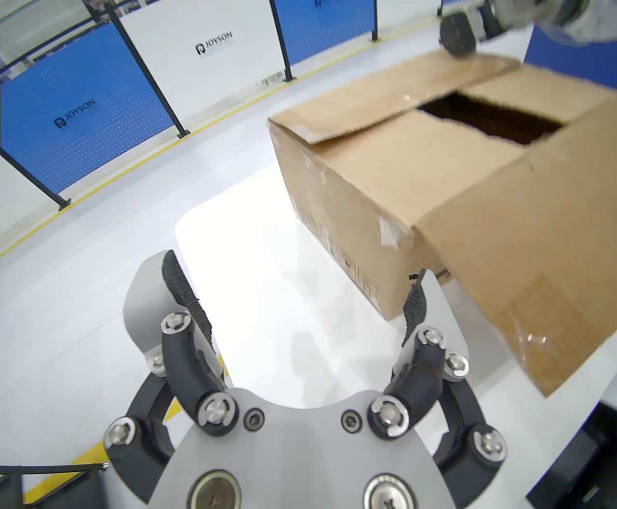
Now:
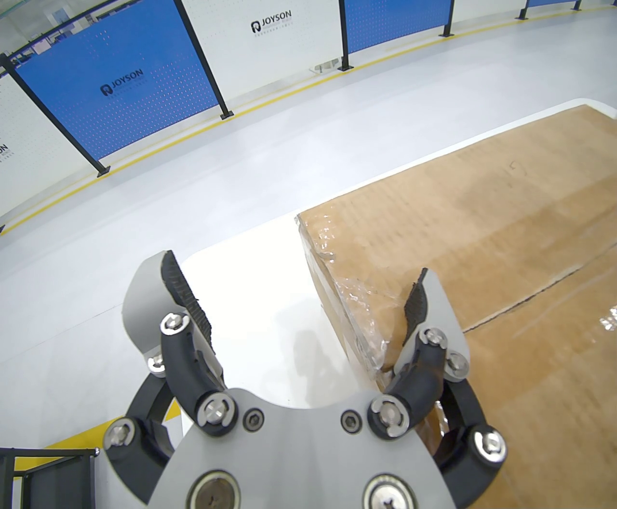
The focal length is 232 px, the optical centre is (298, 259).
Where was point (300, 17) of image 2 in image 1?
[240, 37]
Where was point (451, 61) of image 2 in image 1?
[382, 62]
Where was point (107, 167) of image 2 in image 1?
[67, 200]
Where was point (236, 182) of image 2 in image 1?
[204, 191]
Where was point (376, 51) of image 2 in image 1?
[314, 61]
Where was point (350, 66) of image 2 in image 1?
[293, 77]
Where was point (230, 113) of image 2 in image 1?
[187, 132]
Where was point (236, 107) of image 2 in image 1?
[191, 126]
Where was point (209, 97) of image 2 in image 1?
[164, 119]
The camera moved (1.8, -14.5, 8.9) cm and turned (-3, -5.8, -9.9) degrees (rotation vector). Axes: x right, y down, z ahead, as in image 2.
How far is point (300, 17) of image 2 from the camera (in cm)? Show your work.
In image 1: (240, 37)
Lens distortion: too large to triangulate
Depth ≈ 202.2 cm
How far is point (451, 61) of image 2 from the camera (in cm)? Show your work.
In image 1: (382, 62)
Lens distortion: too large to triangulate
Depth ≈ 216.6 cm
